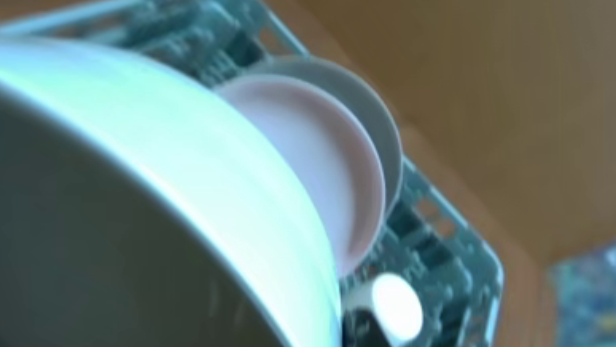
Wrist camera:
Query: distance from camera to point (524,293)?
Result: 835 mm or so.
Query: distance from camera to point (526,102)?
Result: 810 mm or so.
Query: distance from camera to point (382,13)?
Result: 849 mm or so.
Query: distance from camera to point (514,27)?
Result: 770 mm or so.
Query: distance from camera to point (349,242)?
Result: 432 mm or so.
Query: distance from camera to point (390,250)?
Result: 630 mm or so.
